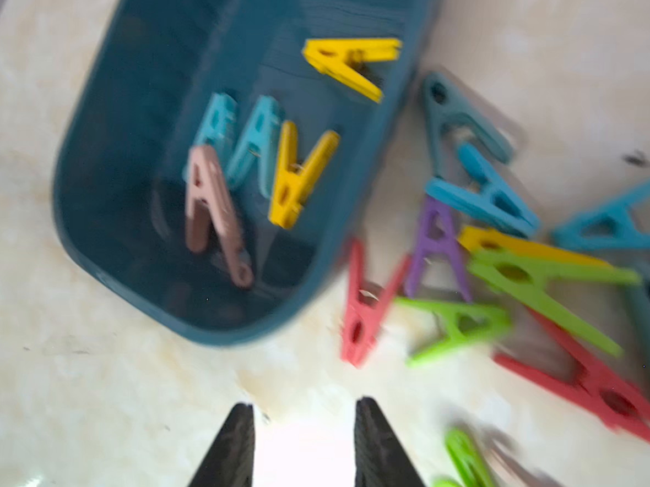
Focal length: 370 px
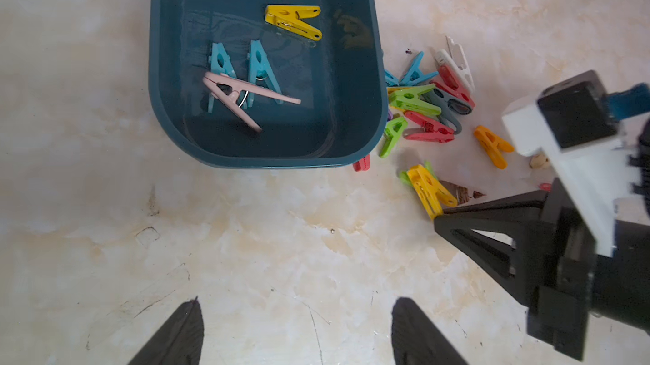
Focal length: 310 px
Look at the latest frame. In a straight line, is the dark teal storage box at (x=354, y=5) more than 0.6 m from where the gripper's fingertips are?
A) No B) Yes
A) No
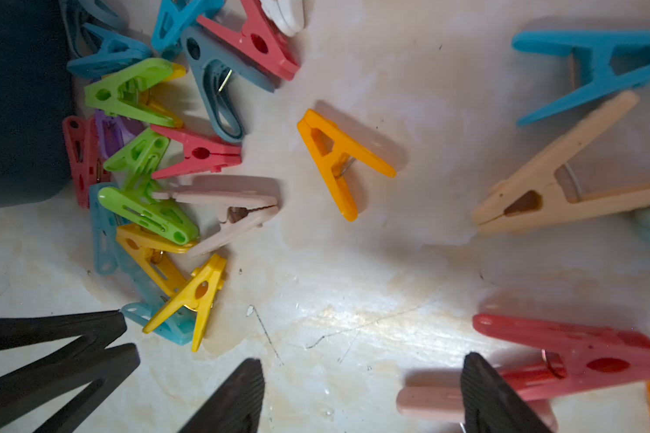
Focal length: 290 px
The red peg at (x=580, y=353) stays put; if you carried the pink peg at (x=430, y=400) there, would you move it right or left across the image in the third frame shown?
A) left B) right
B) right
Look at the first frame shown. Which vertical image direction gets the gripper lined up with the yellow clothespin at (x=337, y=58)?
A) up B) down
A) up
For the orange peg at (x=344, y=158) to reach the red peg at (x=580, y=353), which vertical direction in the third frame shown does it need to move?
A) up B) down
B) down
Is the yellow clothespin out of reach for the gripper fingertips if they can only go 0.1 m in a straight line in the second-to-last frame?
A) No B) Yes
B) Yes
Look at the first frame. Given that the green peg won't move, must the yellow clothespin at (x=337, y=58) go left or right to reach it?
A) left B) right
B) right
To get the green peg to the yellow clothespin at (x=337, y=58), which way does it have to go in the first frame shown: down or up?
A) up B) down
A) up
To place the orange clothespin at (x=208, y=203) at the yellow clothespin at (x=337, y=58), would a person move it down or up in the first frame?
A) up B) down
A) up
